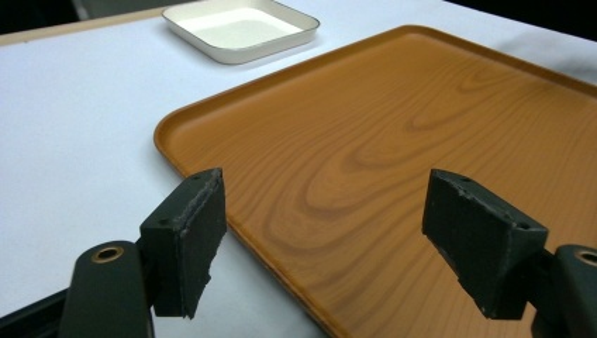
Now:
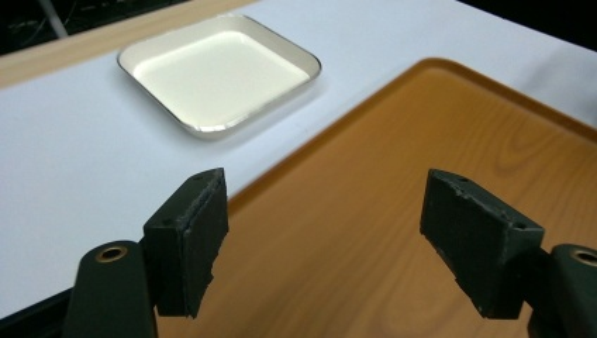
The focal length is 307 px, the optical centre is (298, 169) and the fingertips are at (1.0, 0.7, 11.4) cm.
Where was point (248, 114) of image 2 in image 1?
[260, 45]
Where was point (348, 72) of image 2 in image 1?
[342, 34]
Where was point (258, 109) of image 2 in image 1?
[266, 42]
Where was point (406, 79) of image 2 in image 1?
[388, 37]
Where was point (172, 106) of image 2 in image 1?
[202, 37]
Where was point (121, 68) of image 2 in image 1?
[165, 18]
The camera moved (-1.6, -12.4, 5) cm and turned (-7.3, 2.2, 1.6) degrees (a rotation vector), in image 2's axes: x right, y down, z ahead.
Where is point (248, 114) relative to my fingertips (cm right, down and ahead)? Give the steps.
In image 1: (260, 45)
Lens distortion: small
Corrected for the turn = (260, 45) rotated by (7.3, -2.2, -1.6) degrees = (241, -3)
Disparity in y = -3 − 114 = -117 px
Pixels from centre = -3 − 169 = -172 px
Depth = (focal length × move down − pixels from centre × move ahead) / disparity = (307 × (-12.4) − (-172) × 5) / (-117) = (-3806.8 − (-860)) / (-117) = -2946.8 / (-117) = 25.2 cm
Right of the camera = (x − centre x) × depth / focal length = (248 − 298) × 25.2 / 307 = -4.1 cm
Down from the camera = (y − centre y) × depth / focal length = (114 − 169) × 25.2 / 307 = -4.5 cm
From the fingertips = (right, down, depth) − fingertips = (-4.1, -4.5, 25.2) − (1.0, 0.7, 11.4) = (-5.1, -5.2, 13.8) cm
Between the fingers? no
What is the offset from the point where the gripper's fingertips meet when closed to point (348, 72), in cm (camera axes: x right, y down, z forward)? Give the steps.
In image 1: (342, 34)
Lens distortion: small
Corrected for the turn = (342, 34) rotated by (7.3, -2.2, -1.6) degrees = (328, -16)
Disparity in y = -16 − 72 = -88 px
Pixels from centre = -16 − 169 = -185 px
Depth = (focal length × move down − pixels from centre × move ahead) / disparity = (307 × (-12.4) − (-185) × 5) / (-88) = (-3806.8 − (-925)) / (-88) = -2881.8 / (-88) = 32.7 cm
Right of the camera = (x − centre x) × depth / focal length = (348 − 298) × 32.7 / 307 = 5.3 cm
Down from the camera = (y − centre y) × depth / focal length = (72 − 169) × 32.7 / 307 = -10.3 cm
From the fingertips = (right, down, depth) − fingertips = (5.3, -10.3, 32.7) − (1.0, 0.7, 11.4) = (4.3, -11.0, 21.3) cm
Between the fingers? no
